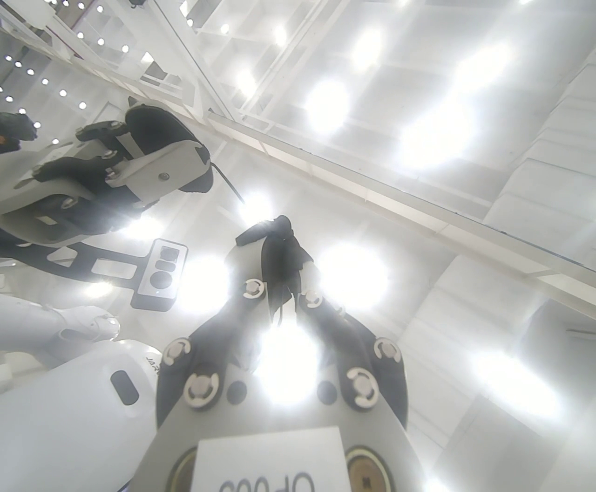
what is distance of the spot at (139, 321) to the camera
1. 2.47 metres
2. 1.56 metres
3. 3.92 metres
3.
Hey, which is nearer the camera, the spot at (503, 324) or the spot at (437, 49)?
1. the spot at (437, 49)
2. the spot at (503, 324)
2.
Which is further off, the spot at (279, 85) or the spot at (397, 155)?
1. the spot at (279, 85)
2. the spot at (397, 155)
1.
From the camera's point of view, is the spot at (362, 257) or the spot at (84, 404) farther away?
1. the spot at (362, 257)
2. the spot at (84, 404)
1.
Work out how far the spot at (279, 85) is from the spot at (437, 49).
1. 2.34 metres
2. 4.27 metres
1.
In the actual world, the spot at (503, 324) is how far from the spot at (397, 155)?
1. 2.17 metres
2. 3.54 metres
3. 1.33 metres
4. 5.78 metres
1.
